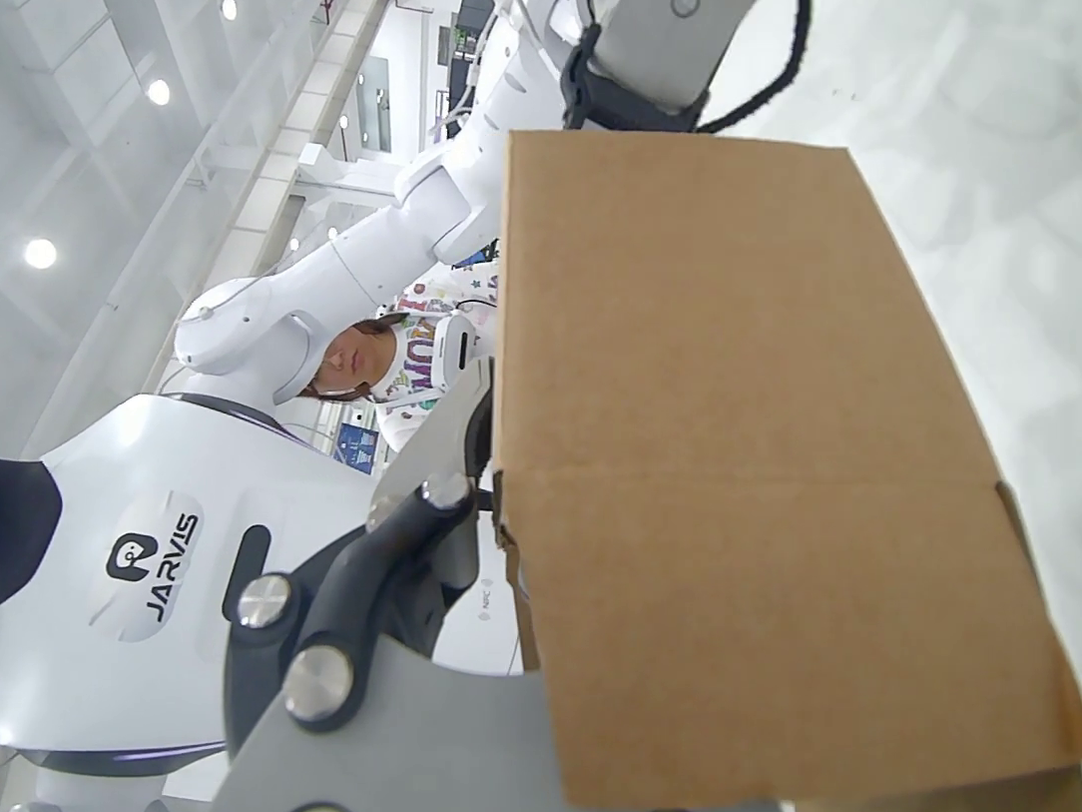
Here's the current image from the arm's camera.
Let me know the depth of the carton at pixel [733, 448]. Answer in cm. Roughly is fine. 7 centimeters
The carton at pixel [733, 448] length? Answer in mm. 112 millimeters
